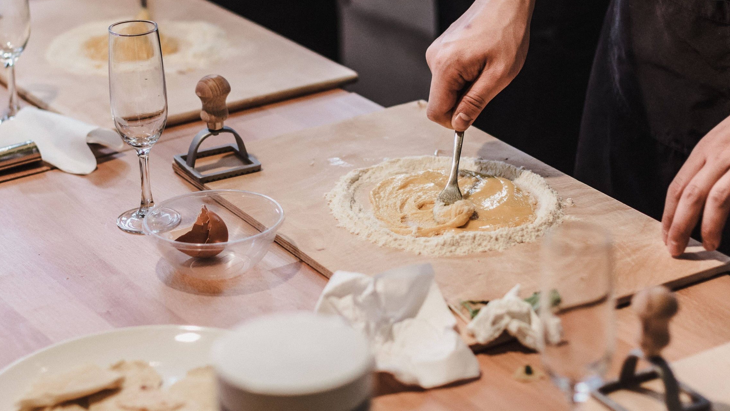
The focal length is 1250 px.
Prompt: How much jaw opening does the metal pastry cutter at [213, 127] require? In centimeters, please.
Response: 7.4 cm.

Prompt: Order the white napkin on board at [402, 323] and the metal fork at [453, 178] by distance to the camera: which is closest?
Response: The white napkin on board.

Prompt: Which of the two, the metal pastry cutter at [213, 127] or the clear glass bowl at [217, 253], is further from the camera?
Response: The metal pastry cutter.

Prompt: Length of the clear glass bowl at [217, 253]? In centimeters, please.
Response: 12.2 cm.

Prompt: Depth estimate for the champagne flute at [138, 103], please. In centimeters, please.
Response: 116.6 cm.

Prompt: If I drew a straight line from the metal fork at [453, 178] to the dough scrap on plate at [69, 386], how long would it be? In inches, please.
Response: 18.3 in.

